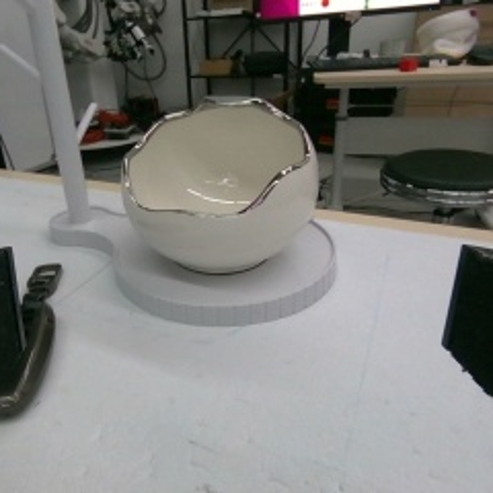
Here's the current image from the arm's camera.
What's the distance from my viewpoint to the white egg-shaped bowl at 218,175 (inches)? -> 14 inches
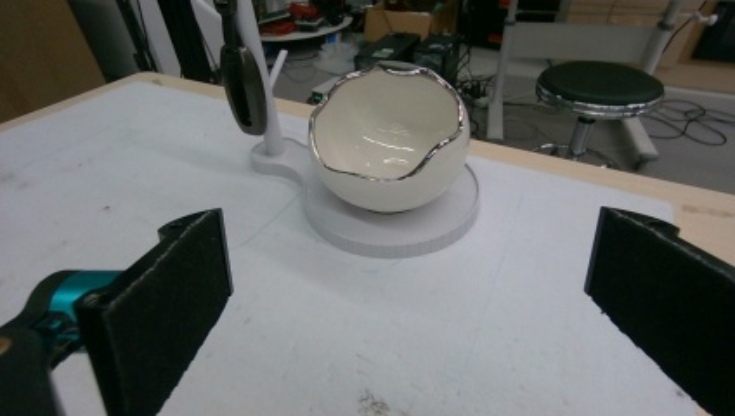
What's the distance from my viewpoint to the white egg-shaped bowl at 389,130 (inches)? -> 14 inches
